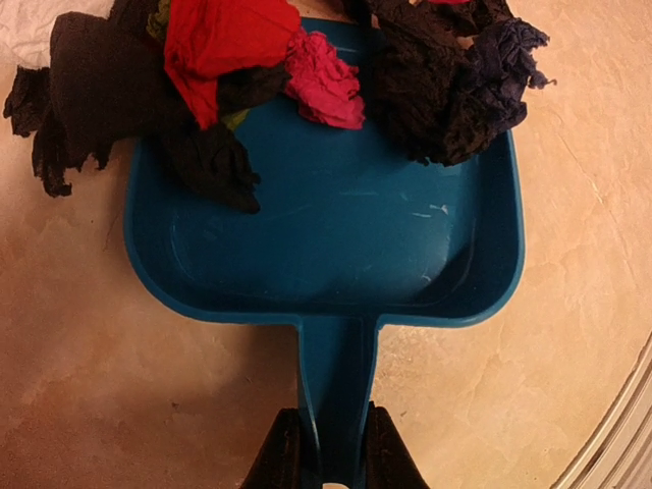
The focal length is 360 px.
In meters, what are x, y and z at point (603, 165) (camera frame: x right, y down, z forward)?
(0.140, -0.040, 0.142)

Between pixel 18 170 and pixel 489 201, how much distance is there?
169mm

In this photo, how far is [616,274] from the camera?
13.8 cm

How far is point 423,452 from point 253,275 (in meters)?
0.088

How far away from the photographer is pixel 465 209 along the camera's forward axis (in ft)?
0.391

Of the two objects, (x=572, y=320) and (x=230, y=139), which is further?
(x=572, y=320)

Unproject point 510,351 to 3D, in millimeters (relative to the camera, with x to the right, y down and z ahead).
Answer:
(71, 41, 123)

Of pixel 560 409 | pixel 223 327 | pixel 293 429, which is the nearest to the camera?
pixel 293 429

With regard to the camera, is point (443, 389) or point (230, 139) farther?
point (443, 389)

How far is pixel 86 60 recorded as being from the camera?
0.063 meters

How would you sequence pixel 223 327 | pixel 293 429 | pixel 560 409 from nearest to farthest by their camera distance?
pixel 293 429 → pixel 223 327 → pixel 560 409

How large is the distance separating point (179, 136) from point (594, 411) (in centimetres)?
20.8

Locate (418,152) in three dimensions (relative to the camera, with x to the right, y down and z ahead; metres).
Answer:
(0.028, -0.029, 0.107)

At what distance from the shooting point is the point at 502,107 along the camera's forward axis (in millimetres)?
89

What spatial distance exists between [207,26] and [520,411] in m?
0.166

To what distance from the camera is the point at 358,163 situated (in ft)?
0.372

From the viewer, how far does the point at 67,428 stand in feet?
0.302

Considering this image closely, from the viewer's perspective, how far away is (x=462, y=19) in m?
0.113

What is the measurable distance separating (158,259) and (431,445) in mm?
112

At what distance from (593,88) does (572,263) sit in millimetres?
104

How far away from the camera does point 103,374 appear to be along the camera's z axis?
3.82 inches

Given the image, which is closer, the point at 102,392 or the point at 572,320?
the point at 102,392

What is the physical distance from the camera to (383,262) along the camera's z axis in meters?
0.112
